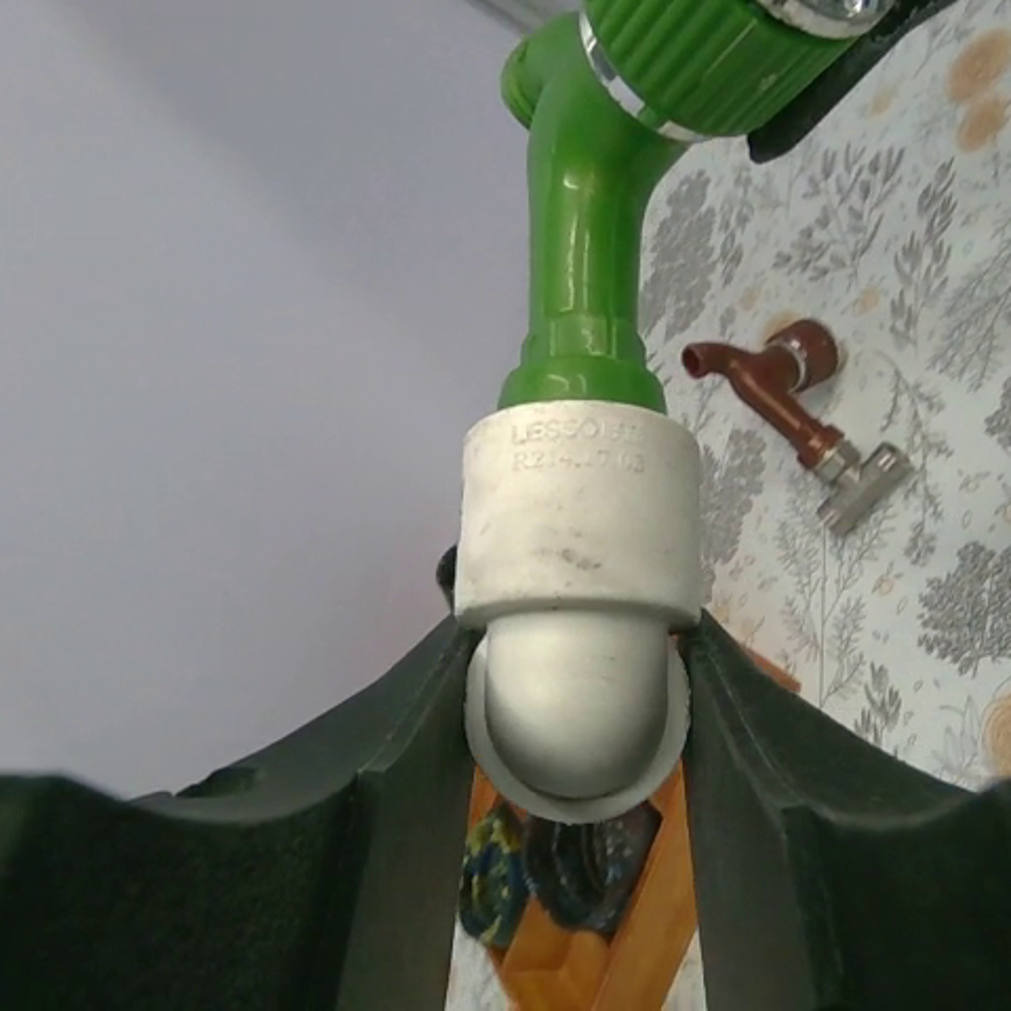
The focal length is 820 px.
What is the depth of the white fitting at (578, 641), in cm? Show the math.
Real size ≈ 6.0 cm
Edges: (578, 401), (578, 820)
Size in pixels = 820 − 401 = 419 px
Distance = focal length × real size ÷ size in pixels = 820 × 6.0 ÷ 419 = 11.7 cm
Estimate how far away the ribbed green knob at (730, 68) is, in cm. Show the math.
Real size ≈ 3.1 cm
Edges: (613, 68), (824, 68)
Size in pixels = 824 − 613 = 211 px
Distance = focal length × real size ÷ size in pixels = 820 × 3.1 ÷ 211 = 12.0 cm
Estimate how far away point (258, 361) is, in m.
0.693
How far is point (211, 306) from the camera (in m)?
0.675
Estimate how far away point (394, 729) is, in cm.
8.8
